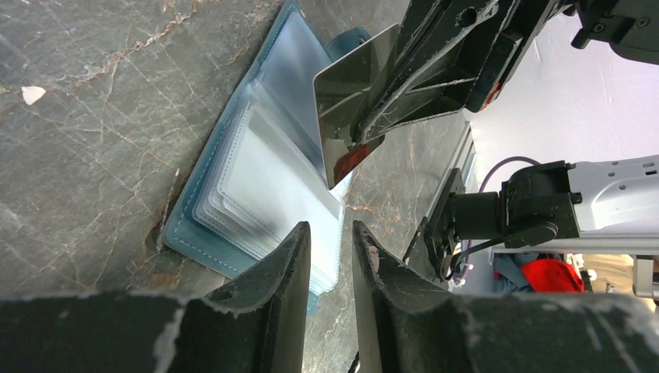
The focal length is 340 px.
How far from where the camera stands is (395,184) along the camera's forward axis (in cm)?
32.4

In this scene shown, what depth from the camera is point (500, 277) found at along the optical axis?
2.419 feet

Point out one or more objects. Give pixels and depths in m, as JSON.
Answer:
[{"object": "credit card", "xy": [353, 85], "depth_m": 0.156}]

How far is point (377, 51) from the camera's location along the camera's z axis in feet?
0.506

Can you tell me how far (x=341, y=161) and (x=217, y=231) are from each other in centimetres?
8.7

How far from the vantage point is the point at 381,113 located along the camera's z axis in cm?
18.2

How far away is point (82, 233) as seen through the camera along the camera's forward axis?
0.105 metres

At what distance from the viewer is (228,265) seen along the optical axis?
0.144 meters

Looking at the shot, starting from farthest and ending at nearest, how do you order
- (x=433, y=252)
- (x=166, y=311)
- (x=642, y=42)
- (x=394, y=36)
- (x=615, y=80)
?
(x=615, y=80) > (x=433, y=252) > (x=642, y=42) > (x=394, y=36) > (x=166, y=311)

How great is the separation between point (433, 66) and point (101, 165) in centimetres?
16.3

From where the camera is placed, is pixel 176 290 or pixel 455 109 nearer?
pixel 176 290

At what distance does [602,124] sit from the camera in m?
0.593

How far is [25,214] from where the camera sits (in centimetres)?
9.3

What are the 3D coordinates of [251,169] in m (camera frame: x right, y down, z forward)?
(-0.036, -0.008, 0.146)

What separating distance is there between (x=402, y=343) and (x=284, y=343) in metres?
0.030

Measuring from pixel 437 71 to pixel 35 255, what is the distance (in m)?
0.196

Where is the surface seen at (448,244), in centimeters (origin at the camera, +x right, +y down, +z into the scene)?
(13.8, 6.9, 40.7)
